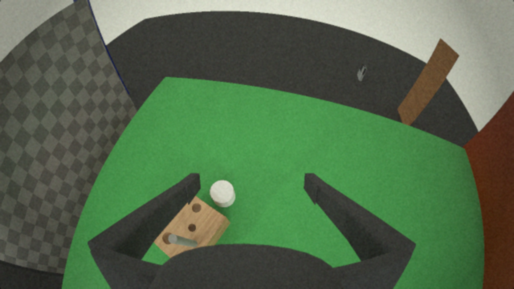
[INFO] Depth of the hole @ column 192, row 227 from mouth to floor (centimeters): 1
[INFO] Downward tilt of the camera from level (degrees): 56
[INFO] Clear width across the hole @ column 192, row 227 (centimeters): 1
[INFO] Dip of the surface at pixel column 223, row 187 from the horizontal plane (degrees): 0
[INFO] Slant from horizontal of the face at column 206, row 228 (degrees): 0
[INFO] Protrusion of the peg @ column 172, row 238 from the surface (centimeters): 7
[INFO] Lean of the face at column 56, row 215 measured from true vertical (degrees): 0
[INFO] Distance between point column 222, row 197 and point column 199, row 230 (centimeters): 6
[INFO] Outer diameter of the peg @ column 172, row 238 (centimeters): 1
